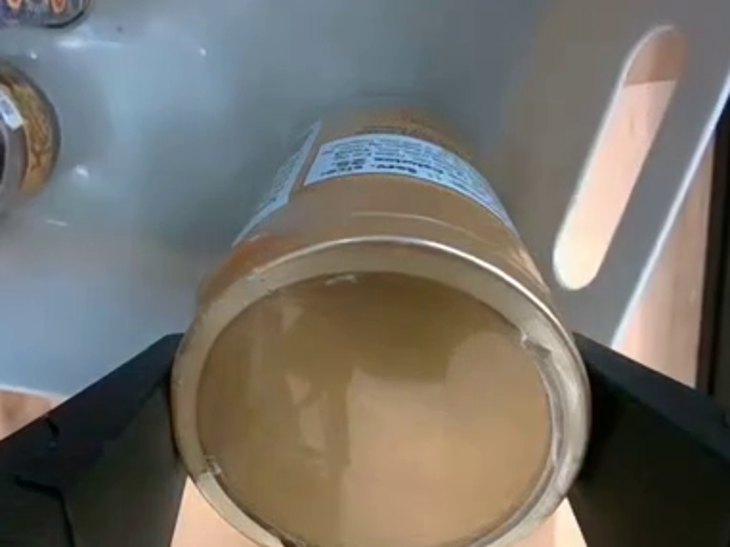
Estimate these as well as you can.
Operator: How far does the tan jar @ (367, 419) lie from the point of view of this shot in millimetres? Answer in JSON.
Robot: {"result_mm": 87}
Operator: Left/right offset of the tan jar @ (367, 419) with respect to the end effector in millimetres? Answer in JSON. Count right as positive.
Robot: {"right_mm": -3}
